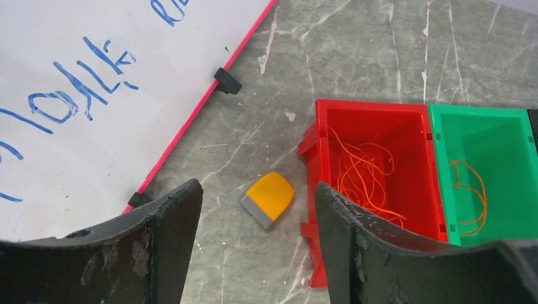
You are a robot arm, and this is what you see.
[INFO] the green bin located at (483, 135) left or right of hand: Right.
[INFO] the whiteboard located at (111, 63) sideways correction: Left by 11.9 centimeters.
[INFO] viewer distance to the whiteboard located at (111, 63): 21.4 centimeters.
